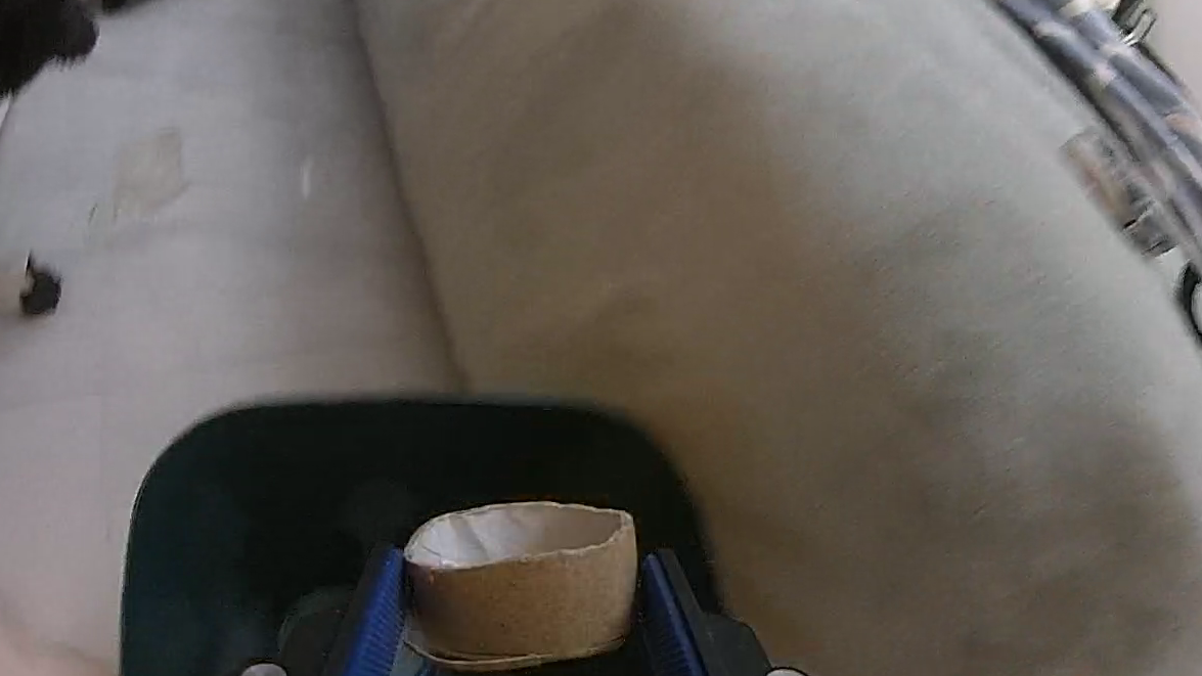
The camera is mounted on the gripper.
> The dark bin near (170, 544) is how far from the cardboard roll near (525, 590)?
17.6cm
> Please report the distance between the lens and the dark bin.
20.9cm
> Looking at the cardboard roll, how wide is it?
4.1cm
